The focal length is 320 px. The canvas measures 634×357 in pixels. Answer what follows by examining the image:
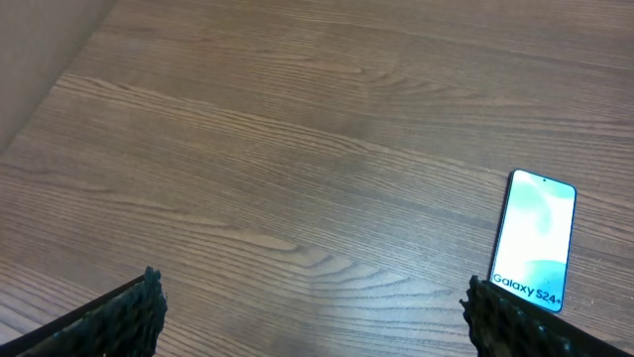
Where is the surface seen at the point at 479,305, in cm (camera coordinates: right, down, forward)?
(4.5, 3.5, 8.9)

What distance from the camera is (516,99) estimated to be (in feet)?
1.491

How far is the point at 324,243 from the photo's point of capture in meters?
0.389

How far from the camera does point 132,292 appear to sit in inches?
3.15

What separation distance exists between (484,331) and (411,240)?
1.007 ft

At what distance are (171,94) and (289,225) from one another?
279 millimetres

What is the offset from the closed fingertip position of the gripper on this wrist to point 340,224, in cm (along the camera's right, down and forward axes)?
(2.8, 2.2, 30.1)

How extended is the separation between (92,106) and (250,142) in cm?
26.1

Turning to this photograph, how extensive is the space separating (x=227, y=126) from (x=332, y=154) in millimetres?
157

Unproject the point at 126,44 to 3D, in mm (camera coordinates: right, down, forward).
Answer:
(-323, -227, 537)

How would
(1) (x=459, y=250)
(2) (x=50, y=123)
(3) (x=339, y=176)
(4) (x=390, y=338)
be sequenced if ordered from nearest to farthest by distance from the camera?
1. (4) (x=390, y=338)
2. (1) (x=459, y=250)
3. (3) (x=339, y=176)
4. (2) (x=50, y=123)

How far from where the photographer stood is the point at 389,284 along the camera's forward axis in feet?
1.202

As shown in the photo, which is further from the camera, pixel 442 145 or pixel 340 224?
pixel 442 145

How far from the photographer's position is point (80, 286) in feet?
1.256

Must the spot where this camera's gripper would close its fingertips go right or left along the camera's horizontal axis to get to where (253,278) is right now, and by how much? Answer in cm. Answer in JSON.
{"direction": "left", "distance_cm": 7.5}

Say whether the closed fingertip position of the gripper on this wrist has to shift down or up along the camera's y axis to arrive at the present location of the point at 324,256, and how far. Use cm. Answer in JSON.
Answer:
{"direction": "down", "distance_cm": 5.8}

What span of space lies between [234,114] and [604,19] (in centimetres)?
59.6

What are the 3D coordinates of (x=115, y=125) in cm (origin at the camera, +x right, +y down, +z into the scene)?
(-29.9, -7.9, 47.2)

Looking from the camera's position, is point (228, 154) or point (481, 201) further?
point (228, 154)

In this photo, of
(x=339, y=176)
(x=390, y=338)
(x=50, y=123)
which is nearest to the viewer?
(x=390, y=338)

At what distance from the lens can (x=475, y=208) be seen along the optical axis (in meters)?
0.396

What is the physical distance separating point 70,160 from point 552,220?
63.6 centimetres

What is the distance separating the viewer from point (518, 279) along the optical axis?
0.353 metres

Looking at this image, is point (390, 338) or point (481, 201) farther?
point (481, 201)

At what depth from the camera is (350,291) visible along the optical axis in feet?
1.200

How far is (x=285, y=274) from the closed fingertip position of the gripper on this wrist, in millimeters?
294

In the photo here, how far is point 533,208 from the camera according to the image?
0.383m
